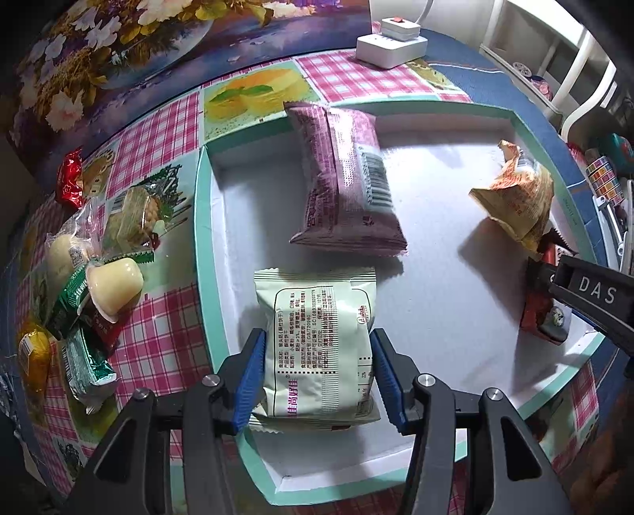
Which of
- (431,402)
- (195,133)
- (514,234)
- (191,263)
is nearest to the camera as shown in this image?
(431,402)

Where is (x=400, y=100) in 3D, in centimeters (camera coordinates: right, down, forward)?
(6.4, -13.1, 14.4)

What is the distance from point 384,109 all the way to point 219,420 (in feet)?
0.69

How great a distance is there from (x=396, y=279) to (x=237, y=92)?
24.9cm

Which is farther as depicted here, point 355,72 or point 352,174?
point 355,72

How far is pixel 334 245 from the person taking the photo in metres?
0.13

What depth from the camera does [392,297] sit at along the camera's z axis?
0.14 metres

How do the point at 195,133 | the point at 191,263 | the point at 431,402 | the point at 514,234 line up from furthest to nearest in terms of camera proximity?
the point at 195,133 → the point at 191,263 → the point at 514,234 → the point at 431,402

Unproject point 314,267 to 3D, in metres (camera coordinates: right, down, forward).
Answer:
(-0.001, -0.002, 0.144)

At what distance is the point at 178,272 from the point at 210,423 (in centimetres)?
12.7

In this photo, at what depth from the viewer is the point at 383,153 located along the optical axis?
16.3 cm

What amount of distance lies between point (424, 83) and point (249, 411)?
322 millimetres

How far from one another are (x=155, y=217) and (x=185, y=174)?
45 mm

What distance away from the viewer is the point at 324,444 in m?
0.12

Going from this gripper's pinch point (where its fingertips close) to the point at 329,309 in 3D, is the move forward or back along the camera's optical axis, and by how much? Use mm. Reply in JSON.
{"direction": "back", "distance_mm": 21}

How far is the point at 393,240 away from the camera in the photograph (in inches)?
5.19

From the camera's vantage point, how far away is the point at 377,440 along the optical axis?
11.6cm

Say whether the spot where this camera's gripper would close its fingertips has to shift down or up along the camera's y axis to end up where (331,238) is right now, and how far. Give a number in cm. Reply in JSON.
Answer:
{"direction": "up", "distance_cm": 5.2}

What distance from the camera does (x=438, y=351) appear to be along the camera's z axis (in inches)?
4.98

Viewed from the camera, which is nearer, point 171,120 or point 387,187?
point 387,187

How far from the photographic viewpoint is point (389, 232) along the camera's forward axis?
0.13 m

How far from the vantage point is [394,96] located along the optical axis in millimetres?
183

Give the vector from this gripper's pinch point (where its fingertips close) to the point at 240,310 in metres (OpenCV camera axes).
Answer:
(-0.045, -0.011, 0.011)

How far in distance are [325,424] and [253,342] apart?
0.178ft

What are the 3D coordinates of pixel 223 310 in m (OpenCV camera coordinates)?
(-0.055, 0.023, 0.136)

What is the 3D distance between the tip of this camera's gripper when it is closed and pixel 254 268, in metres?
0.06
